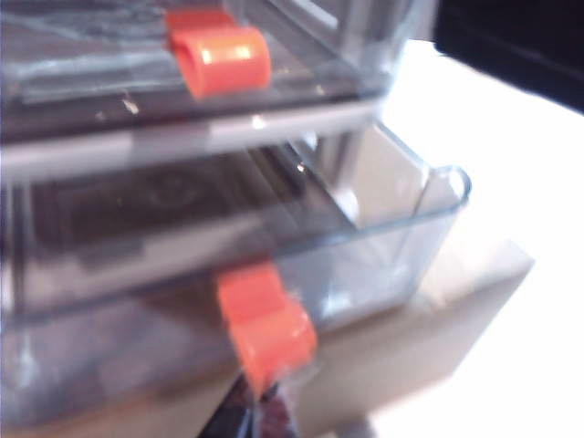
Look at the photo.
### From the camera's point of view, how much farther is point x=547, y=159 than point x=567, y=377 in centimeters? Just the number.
20.0

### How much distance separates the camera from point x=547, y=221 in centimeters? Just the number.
34.4

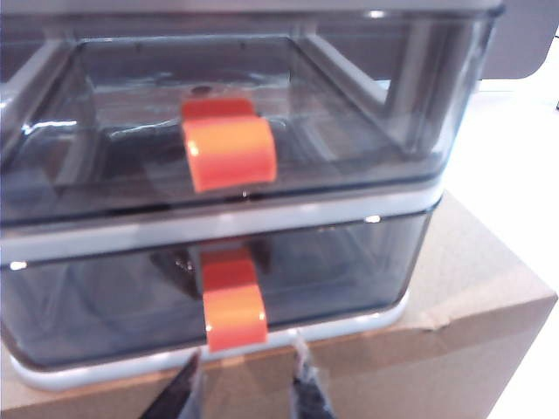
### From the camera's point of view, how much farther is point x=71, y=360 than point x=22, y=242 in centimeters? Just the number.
2.7

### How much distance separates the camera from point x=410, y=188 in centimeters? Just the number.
11.8

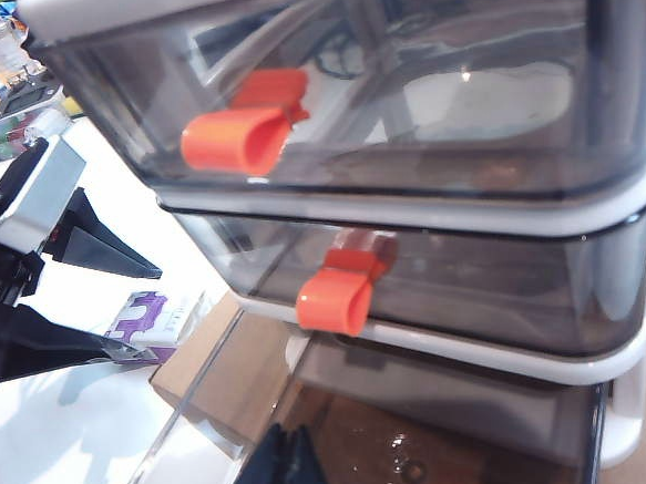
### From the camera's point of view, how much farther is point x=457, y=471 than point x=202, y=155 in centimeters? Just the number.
6.6

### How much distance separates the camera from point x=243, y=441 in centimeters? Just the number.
19.8

